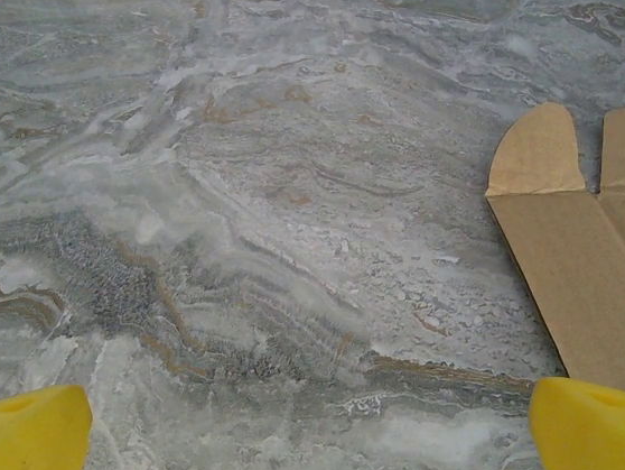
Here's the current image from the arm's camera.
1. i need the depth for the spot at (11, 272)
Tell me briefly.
In this image, the depth of the spot at (11, 272) is roughly 17 centimetres.
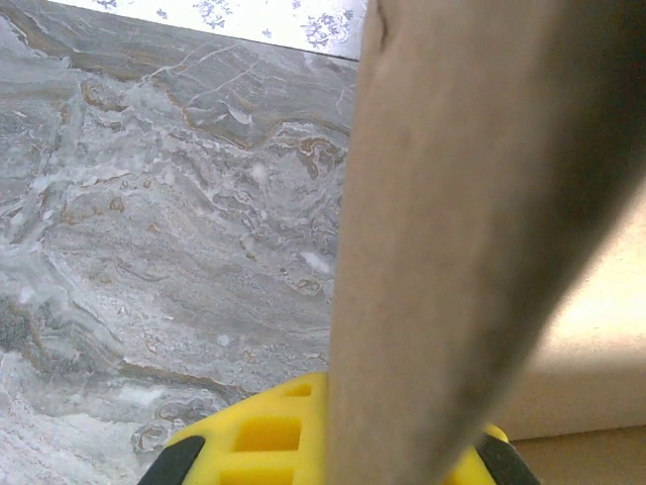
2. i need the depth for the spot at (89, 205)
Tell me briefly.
In this image, the depth of the spot at (89, 205) is roughly 38 centimetres.
